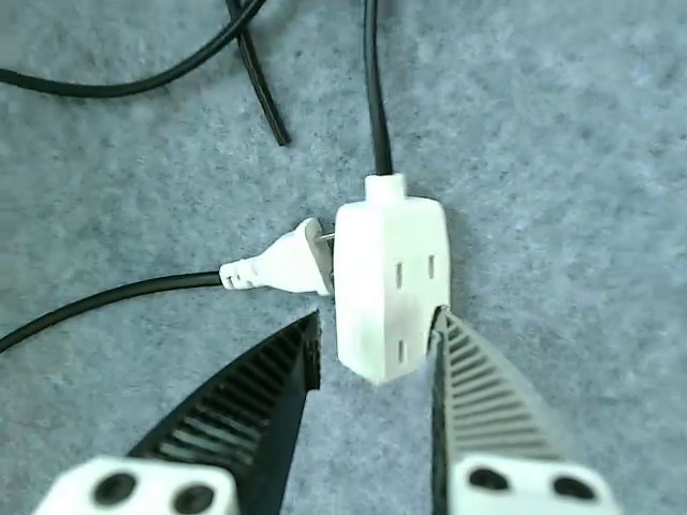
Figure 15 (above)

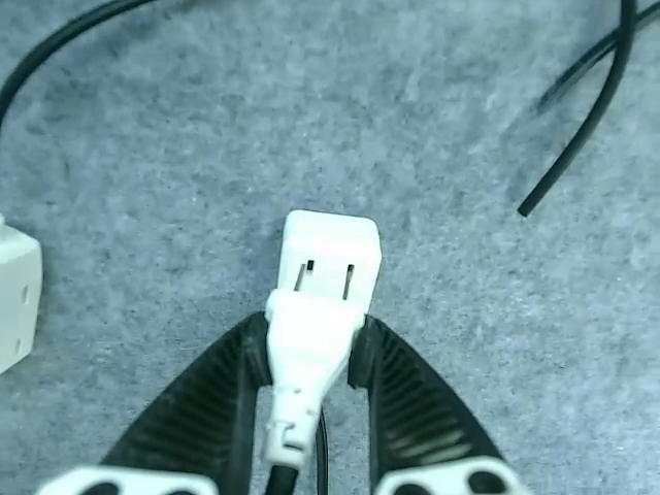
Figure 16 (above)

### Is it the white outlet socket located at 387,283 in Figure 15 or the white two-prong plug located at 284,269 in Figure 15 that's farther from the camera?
The white two-prong plug

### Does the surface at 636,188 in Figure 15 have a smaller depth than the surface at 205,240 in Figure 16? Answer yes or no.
Yes

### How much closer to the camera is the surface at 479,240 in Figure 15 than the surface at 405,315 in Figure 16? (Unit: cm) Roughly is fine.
3cm

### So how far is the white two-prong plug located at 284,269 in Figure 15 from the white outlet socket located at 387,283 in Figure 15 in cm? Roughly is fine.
4cm

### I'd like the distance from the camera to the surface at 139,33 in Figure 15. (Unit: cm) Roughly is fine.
15cm

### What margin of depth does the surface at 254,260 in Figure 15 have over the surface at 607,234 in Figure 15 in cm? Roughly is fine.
3cm

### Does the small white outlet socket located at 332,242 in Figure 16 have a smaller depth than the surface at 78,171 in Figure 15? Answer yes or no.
Yes

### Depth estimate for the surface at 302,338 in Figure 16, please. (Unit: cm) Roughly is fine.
12cm

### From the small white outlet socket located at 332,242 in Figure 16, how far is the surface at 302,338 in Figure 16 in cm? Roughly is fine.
3cm

